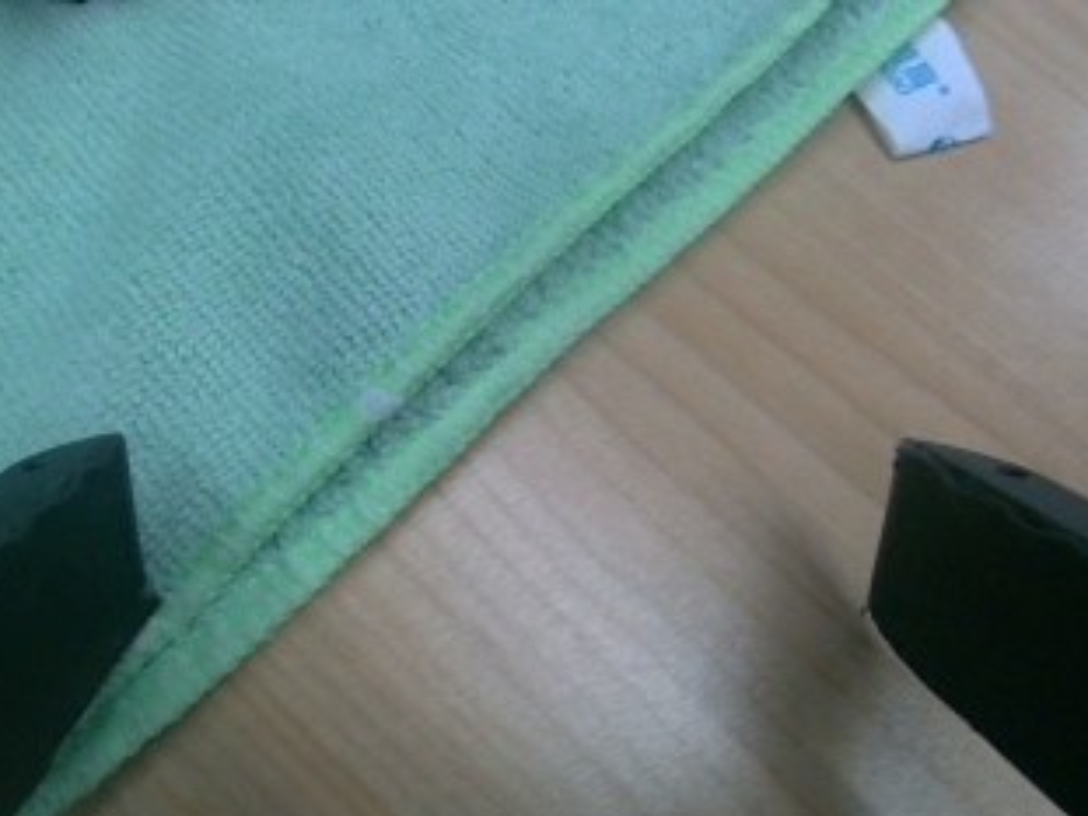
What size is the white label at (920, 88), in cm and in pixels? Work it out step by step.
True span ≈ 2.0 cm
Endpoints: (898, 51), (954, 145)
Span in pixels = √((954 - 898)² + (145 - 51)²) = 109 px
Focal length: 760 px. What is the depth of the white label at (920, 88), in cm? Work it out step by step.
Distance from the camera = focal length · true span / span in pixels = 760 · 2.0 / 109 = 13.9 cm
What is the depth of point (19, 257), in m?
0.116
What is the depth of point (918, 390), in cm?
11.4
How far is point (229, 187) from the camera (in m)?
0.120
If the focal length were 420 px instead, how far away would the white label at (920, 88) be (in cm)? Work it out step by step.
Distance from the camera = focal length · true span / span in pixels = 420 · 2.0 / 109 = 7.7 cm
